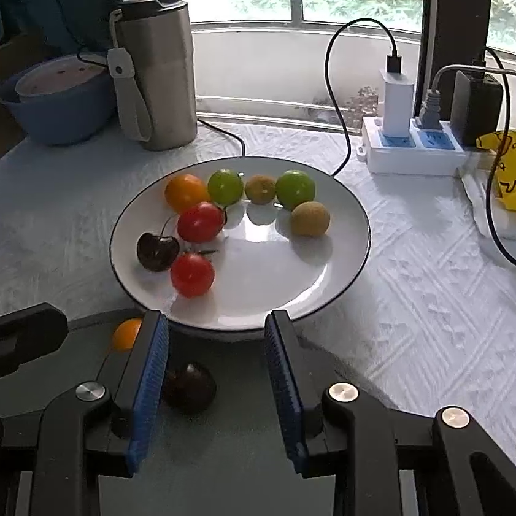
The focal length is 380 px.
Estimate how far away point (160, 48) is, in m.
0.328
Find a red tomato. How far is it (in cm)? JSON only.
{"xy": [191, 273], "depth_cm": 22.6}
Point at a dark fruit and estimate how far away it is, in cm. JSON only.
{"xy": [188, 389], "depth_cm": 17.5}
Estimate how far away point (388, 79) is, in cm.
29.9
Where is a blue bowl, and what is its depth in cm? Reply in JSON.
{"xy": [65, 103], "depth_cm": 37.5}
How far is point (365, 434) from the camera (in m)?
0.063
